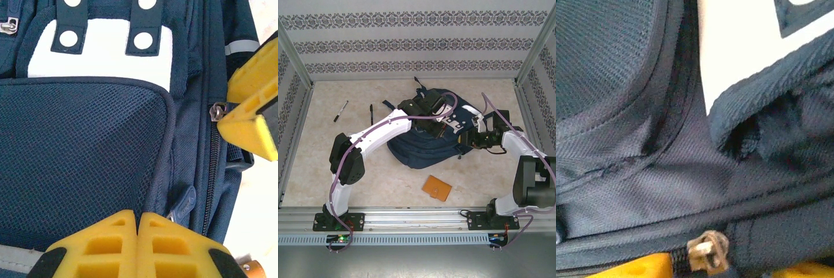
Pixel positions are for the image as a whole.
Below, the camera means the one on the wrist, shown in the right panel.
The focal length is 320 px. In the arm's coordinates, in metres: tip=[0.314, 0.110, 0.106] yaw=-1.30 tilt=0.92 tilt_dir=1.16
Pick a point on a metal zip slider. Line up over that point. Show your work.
Metal zip slider: pixel (707, 250)
Where the gripper would land: (721, 270)
Gap right in the picture ≈ 0.004 m
Gap up in the picture ≈ 0.008 m
Picture right, in the arm's axes = (cos(yaw), sin(yaw)) = (cos(-1.30), sin(-1.30)) = (0.267, -0.964)
Picture up, in the arm's axes = (-sin(yaw), cos(yaw)) = (0.964, 0.267)
Move = gap right * picture right + gap up * picture up = 0.004 * (0.267, -0.964) + 0.008 * (0.964, 0.267) = (0.009, -0.002) m
Target = tip + move = (0.314, 0.110) + (0.009, -0.002) = (0.323, 0.108) m
Distance to move = sqrt(0.009^2 + (-0.002)^2) = 0.009 m
Lined up already (within 0.02 m)? 0.009 < 0.02, so yes
